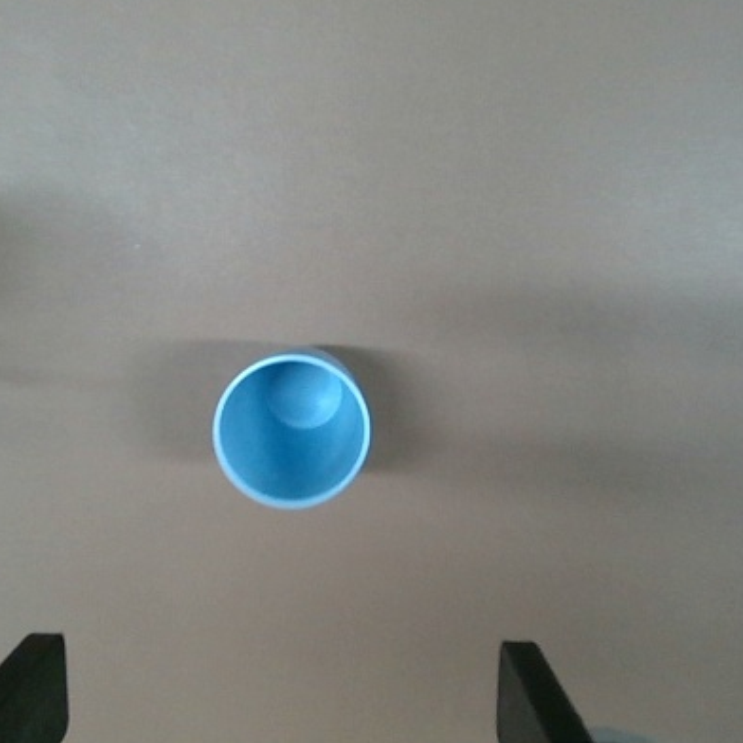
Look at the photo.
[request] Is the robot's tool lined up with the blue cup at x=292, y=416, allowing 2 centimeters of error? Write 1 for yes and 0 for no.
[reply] 0
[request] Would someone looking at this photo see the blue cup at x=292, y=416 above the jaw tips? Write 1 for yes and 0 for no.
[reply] 1.
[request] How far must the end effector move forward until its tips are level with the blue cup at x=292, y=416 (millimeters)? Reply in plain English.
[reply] Along the tool axis, the blue cup at x=292, y=416 sits beyond the tool tip by 309 millimeters.
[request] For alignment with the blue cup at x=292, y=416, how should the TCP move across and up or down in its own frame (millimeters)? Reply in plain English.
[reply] The in-plane displacement from the gripper axis to the blue cup at x=292, y=416 amounts to 14 millimeters to the left and 28 millimeters up.
